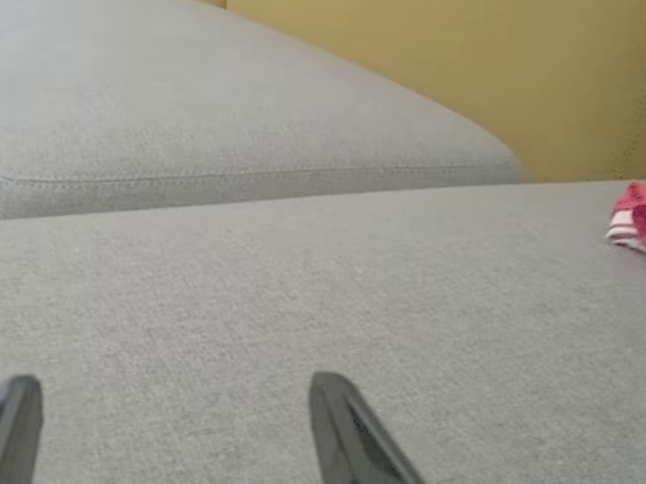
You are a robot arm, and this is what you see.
The surface at column 122, row 415 is how far from the camera? Report lengths in cm.
=> Depth: 19.2 cm.
From the surface at column 122, row 415, how far is the surface at column 170, row 335? Report lengths in cm.
=> About 4.8 cm.
Which is closer to the camera if you compare the surface at column 214, row 186 and the surface at column 170, row 335?
=> The surface at column 170, row 335 is in front.
The surface at column 329, row 395 from the surface at column 630, row 29, distance? Report lengths in cm.
=> Best guess: 71.6 cm.
Along the viewing direction, how far away is the surface at column 265, row 382? Report lengths in cm.
=> 21.9 cm.
